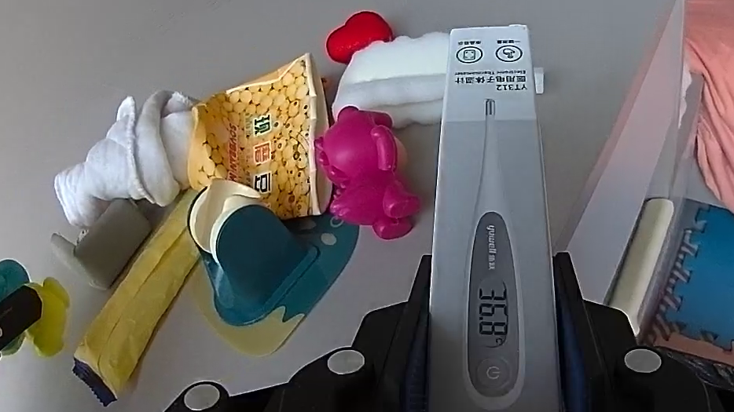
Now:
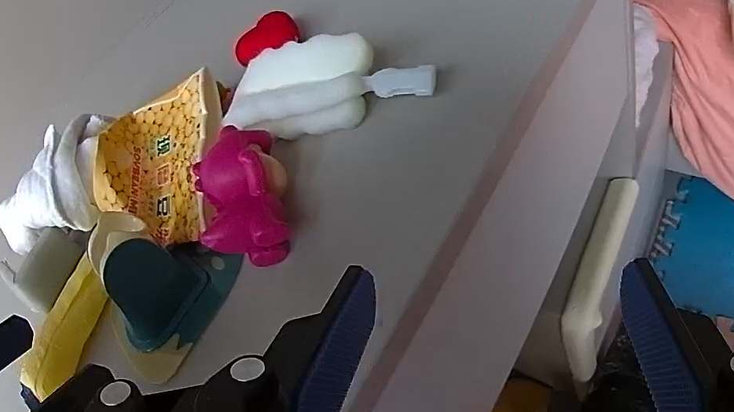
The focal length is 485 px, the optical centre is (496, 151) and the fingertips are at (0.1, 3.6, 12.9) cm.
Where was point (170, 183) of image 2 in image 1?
[270, 160]
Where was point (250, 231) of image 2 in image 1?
[383, 203]
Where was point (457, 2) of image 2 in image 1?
[547, 17]
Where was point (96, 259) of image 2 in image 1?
[204, 225]
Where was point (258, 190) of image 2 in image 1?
[389, 165]
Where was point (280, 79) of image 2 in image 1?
[393, 70]
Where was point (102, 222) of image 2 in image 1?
[212, 188]
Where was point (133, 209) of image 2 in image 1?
[235, 182]
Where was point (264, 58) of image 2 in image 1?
[373, 50]
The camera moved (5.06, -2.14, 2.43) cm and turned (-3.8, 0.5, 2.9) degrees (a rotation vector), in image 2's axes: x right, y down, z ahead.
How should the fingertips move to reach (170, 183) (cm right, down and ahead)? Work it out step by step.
Match in image 1: (270, 160)
Lens distortion: too large to triangulate
Depth by eye ≈ 21.6 cm
Right of the camera ≈ -17.4 cm
Down from the camera ≈ 1.7 cm
From the fingertips = (right, down, depth) − fingertips = (-17.4, 1.7, 21.6) − (0.1, 3.6, 12.9) = (-17.5, -1.9, 8.7) cm
Would closing now pinch that exact spot? no
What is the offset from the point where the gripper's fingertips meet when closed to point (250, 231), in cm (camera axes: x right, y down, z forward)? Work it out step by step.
Match in image 1: (383, 203)
Lens distortion: too large to triangulate
Depth by eye ≈ 17.6 cm
Right of the camera ≈ -9.9 cm
Down from the camera ≈ 3.3 cm
From the fingertips = (right, down, depth) − fingertips = (-9.9, 3.3, 17.6) − (0.1, 3.6, 12.9) = (-10.0, -0.3, 4.7) cm
Would closing now pinch that exact spot? no
